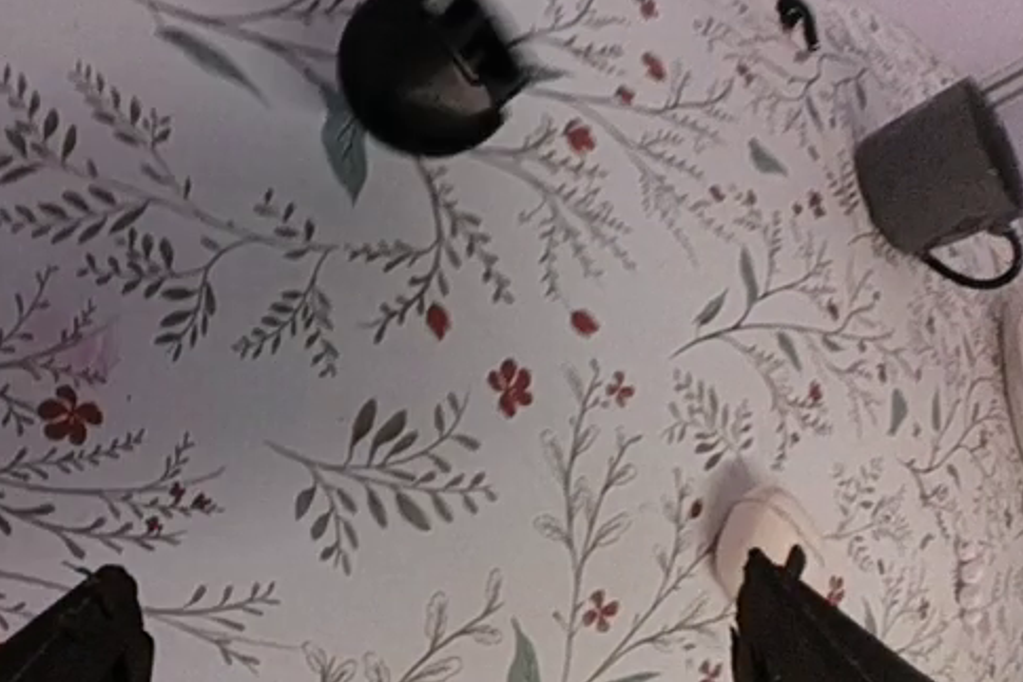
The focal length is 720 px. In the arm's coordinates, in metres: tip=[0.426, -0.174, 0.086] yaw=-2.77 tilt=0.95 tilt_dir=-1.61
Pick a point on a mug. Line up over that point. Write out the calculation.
Mug: at (939, 174)
Where the gripper would land: (269, 575)
Gap right in the picture ≈ 0.341 m
Gap up in the picture ≈ 0.184 m
Picture right, in the arm's axes = (cos(yaw), sin(yaw)) = (cos(-2.77), sin(-2.77)) = (-0.932, -0.363)
Picture up, in the arm's axes = (-sin(yaw), cos(yaw)) = (0.363, -0.932)
Move = gap right × picture right + gap up × picture up = 0.341 × (-0.932, -0.363) + 0.184 × (0.363, -0.932) = (-0.251, -0.295) m
Target = tip + move = (0.426, -0.174) + (-0.251, -0.295) = (0.175, -0.469) m
Length of the move = √((-0.251)² + (-0.295)²) = 0.387 m
Lined up already (within 0.02 m)? 0.387 ≥ 0.02, so no
